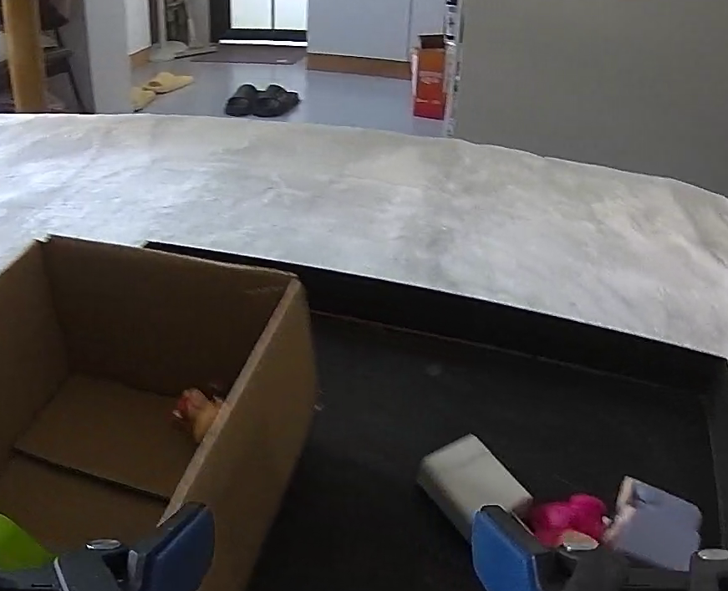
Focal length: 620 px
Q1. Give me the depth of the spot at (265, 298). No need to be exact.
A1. Around 11 in.

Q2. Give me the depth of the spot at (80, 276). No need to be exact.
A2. Around 11 in.

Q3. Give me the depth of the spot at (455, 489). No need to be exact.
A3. Around 10 in.

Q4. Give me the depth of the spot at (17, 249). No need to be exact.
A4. Around 18 in.

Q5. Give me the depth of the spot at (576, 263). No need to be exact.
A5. Around 19 in.

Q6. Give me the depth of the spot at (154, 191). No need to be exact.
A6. Around 23 in.

